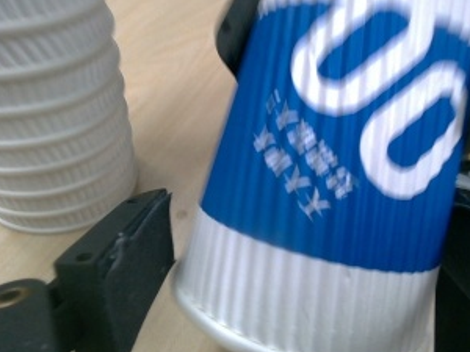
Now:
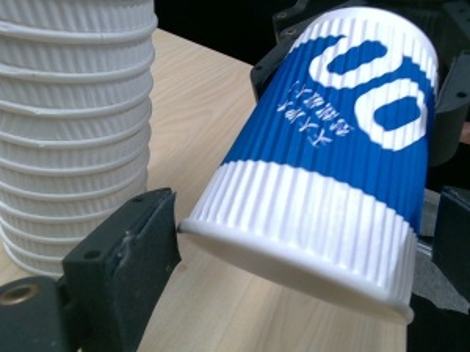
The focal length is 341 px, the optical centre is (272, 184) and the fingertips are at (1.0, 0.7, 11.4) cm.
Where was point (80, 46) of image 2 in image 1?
out of view
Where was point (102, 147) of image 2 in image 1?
[61, 111]
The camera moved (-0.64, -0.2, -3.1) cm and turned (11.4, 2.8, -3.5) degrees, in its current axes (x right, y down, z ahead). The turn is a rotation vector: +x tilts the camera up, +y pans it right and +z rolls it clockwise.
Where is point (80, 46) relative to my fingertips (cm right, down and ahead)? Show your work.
Same point in image 1: out of view, so can't triangulate
Depth by eye ~ 12.3 cm
Right of the camera = (x - centre x) * depth / focal length = (80 - 272) * 12.3 / 341 = -6.9 cm
Down from the camera = (y - centre y) * depth / focal length = (46 - 184) * 12.3 / 341 = -5.0 cm
Offset = (right, down, depth) - fingertips = (-6.9, -5.0, 12.3) - (1.0, 0.7, 11.4) = (-7.9, -5.7, 0.9) cm
Would closing now pinch that exact spot? no
